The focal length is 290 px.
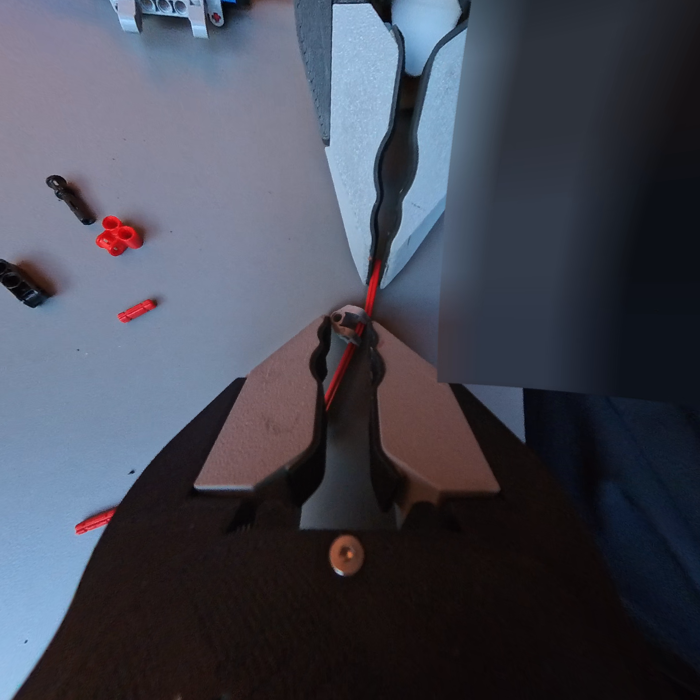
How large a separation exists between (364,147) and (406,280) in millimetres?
69

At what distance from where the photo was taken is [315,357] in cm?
10.5

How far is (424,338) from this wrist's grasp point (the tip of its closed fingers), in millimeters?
44

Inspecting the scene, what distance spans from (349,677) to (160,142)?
217 millimetres

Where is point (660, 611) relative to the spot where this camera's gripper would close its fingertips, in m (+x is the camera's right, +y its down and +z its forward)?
(0.164, 0.153, 0.002)

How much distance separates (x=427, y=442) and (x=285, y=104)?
20.3 centimetres

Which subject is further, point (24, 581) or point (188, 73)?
point (188, 73)

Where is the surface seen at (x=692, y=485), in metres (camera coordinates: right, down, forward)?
(0.155, 0.062, 0.133)

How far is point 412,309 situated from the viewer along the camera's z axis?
165 mm

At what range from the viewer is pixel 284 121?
0.17 metres

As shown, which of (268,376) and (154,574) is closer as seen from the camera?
(154,574)

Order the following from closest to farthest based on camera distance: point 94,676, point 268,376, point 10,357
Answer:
point 94,676
point 268,376
point 10,357

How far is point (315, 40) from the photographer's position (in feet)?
0.35

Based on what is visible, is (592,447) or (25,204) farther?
(592,447)

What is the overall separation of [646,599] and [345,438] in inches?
7.26

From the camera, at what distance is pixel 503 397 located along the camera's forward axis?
0.544 ft

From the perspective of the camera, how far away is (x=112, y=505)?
124 mm

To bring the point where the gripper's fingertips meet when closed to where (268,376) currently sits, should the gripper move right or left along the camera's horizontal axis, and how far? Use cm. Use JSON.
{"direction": "left", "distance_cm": 2.6}

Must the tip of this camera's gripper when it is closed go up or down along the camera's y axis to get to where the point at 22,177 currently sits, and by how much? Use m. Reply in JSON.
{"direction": "up", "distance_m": 0.067}

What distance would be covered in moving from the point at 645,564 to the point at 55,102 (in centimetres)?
38.1

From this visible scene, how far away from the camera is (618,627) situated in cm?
4.5

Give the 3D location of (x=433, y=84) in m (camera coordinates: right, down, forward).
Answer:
(0.030, -0.096, 0.106)

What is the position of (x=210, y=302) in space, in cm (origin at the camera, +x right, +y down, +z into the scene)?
(-6.9, -2.4, 14.6)

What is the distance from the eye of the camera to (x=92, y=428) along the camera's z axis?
128mm

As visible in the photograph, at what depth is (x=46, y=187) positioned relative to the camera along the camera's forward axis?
0.463 ft

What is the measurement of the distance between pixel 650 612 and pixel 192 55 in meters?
0.40

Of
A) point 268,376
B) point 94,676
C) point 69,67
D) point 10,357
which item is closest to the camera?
point 94,676
